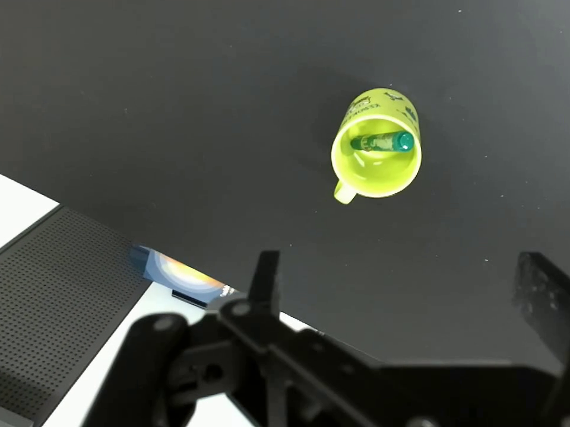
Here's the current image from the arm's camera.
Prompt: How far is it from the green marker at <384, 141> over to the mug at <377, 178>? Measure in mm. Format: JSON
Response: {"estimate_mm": 53}

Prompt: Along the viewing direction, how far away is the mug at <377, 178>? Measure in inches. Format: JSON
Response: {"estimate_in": 17.8}

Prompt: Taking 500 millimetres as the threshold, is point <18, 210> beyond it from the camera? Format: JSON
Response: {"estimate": true}

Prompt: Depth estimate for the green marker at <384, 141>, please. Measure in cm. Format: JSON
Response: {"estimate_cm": 41.0}

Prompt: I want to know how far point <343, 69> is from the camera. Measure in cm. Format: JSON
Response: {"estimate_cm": 47.3}

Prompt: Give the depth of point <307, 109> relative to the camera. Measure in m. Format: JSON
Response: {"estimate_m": 0.507}

